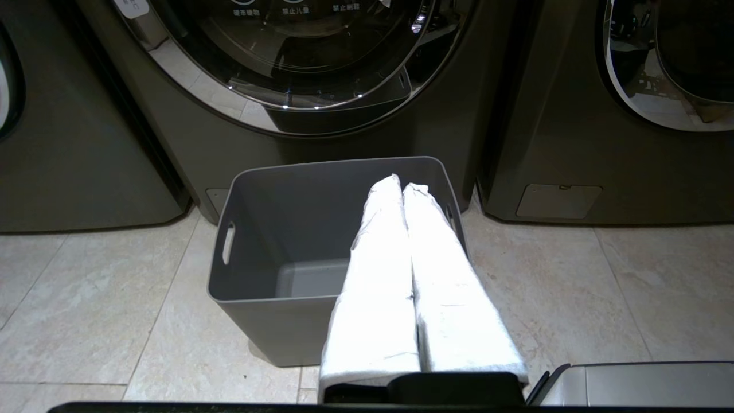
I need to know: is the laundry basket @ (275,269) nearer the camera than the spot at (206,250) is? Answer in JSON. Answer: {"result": true}
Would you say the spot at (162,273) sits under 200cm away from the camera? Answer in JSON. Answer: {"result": true}
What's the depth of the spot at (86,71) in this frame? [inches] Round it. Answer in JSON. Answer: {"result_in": 26}
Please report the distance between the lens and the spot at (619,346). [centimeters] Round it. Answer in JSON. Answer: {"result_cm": 73}
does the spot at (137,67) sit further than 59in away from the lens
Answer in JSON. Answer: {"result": false}
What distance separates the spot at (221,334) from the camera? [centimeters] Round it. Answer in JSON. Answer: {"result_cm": 78}
